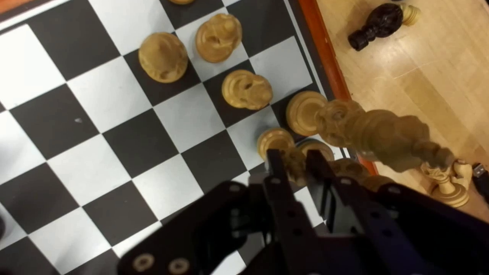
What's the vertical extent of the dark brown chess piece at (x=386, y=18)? 0.9 inches
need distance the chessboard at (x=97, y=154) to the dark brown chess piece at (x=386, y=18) 9.7 inches
